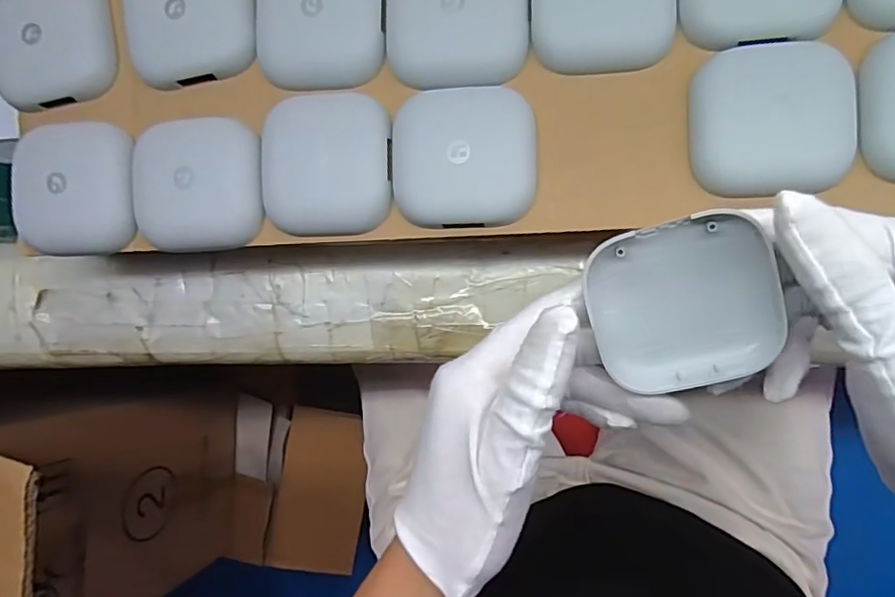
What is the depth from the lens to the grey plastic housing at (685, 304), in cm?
21.5
